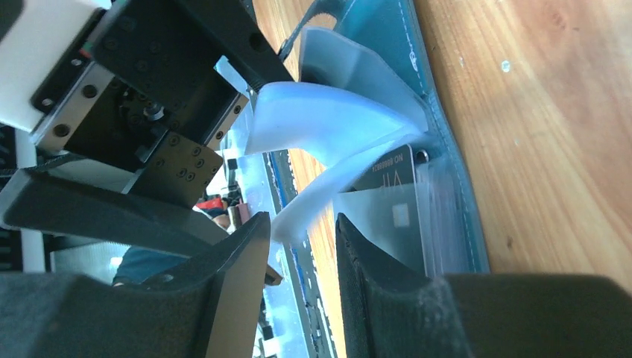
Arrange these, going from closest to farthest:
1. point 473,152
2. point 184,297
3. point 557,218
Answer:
1. point 184,297
2. point 557,218
3. point 473,152

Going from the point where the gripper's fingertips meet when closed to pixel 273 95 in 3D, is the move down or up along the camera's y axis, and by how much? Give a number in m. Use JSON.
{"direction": "up", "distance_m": 0.051}

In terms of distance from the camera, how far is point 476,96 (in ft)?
0.325

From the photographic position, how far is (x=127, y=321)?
0.141 ft

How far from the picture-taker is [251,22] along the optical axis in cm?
14.2

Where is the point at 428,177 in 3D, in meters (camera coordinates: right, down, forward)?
(0.040, 0.000, 0.111)

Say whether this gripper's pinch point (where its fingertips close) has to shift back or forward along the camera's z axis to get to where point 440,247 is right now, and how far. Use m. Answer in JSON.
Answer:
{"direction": "back", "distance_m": 0.038}

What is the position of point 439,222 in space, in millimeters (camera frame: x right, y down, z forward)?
(44, 16, 111)

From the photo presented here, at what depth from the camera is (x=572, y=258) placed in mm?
80

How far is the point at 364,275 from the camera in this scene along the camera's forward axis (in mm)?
76

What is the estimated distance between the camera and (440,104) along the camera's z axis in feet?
0.356

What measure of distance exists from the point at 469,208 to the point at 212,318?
0.087 meters

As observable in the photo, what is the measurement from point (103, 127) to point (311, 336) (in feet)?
1.035

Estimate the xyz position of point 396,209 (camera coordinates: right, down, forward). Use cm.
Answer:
(3.3, 1.3, 12.6)

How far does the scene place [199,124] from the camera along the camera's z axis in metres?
0.181

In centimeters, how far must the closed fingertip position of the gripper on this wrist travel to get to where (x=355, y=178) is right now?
3.2

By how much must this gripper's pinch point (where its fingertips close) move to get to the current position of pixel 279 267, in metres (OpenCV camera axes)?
(-0.046, 0.120, 0.346)

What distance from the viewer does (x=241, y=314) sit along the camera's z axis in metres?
0.093

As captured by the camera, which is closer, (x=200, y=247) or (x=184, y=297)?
(x=184, y=297)

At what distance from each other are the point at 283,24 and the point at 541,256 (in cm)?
25.2

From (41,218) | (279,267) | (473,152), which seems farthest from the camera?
(279,267)

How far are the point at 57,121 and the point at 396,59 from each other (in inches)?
5.48

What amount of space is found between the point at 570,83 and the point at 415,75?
4.8 cm

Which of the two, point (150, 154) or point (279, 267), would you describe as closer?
point (150, 154)

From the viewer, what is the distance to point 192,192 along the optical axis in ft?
0.633

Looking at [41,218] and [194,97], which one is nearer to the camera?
[41,218]
